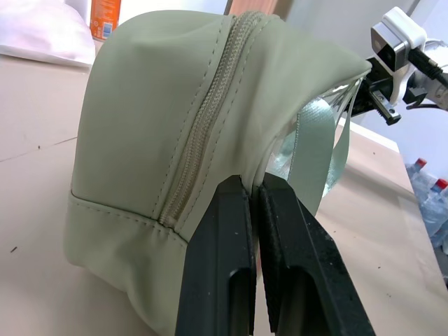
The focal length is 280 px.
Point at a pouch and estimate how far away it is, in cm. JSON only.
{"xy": [197, 94], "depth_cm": 10.2}
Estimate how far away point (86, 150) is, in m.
0.12
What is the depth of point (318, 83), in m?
0.10
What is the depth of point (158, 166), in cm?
11.0
